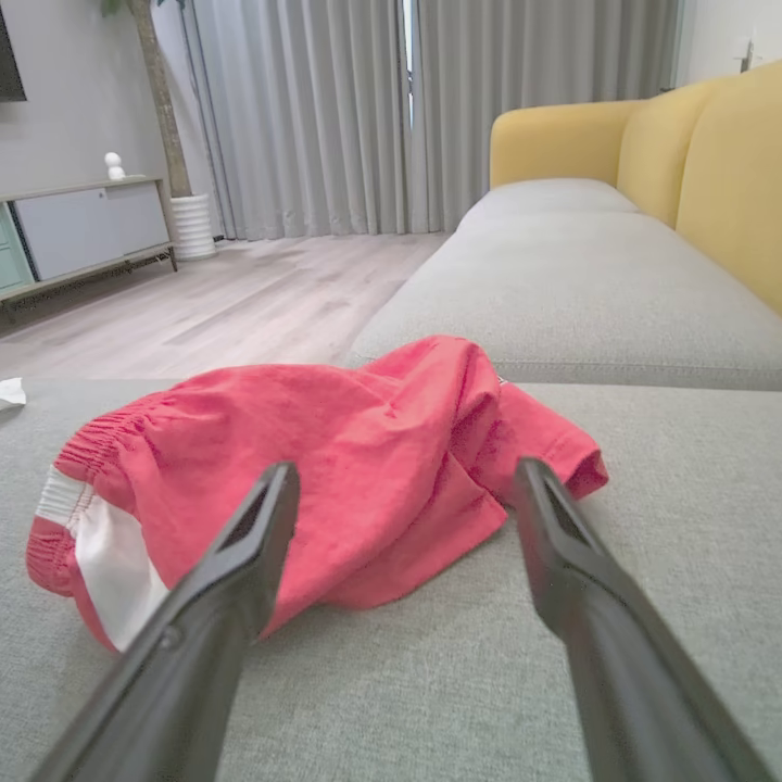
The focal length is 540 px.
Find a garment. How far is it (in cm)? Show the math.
Pixel: (404, 432)
Opposite edges: (26, 557), (563, 419)
Size in the image = √((563 − 26)² + (557 − 419)²) = 554 px
True size ≈ 23.5 cm
Depth = focal length × true size / size in the image = 540 × 23.5 / 554 = 22.9 cm
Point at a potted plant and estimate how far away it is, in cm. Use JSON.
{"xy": [192, 229], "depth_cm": 316.4}
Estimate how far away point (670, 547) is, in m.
0.248
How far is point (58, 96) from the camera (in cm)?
254.2
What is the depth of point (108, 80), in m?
2.822
